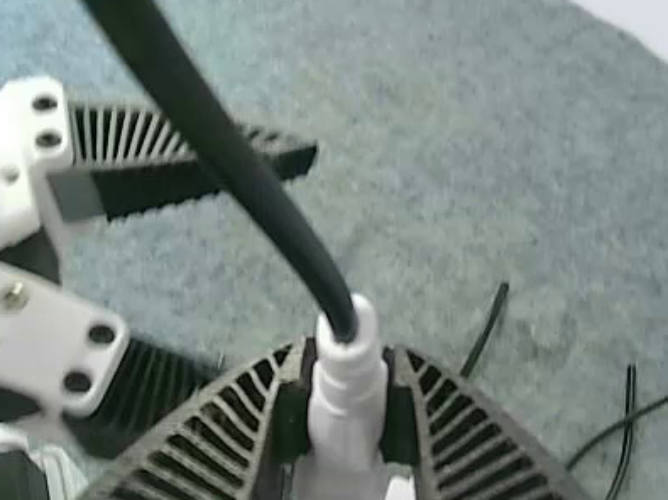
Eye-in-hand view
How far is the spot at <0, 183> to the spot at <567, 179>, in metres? 0.397 metres
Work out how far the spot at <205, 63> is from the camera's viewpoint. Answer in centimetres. 57.0 centimetres
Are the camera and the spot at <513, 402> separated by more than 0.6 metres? no
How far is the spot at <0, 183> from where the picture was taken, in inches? 6.5 inches
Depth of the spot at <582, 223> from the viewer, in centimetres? 47.0 centimetres
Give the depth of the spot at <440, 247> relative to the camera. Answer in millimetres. 464 millimetres
